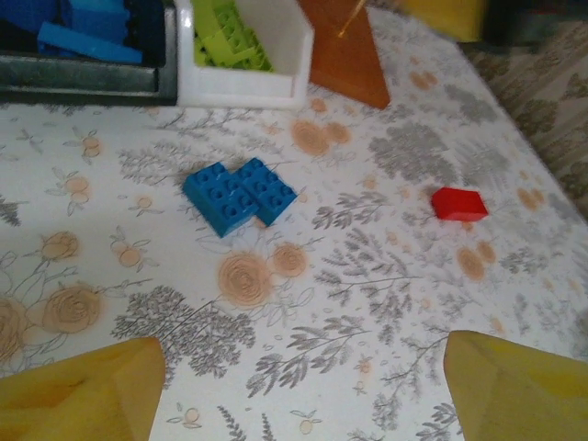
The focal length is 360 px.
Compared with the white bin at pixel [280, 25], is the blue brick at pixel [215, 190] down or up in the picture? down
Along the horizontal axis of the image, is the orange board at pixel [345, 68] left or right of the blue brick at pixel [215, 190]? right
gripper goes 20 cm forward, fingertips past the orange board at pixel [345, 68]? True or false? false
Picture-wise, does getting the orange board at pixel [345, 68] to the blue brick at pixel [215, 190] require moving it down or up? down
